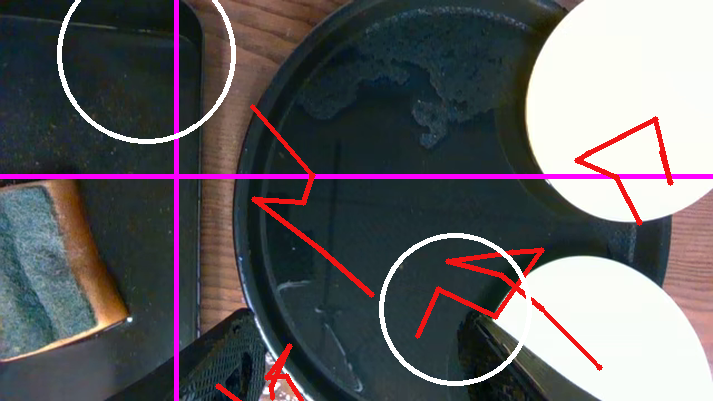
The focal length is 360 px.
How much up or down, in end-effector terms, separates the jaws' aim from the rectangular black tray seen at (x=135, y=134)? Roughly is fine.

1 cm up

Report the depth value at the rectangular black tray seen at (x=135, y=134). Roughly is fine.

23 cm

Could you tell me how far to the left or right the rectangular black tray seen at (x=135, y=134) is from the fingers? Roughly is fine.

14 cm to the left

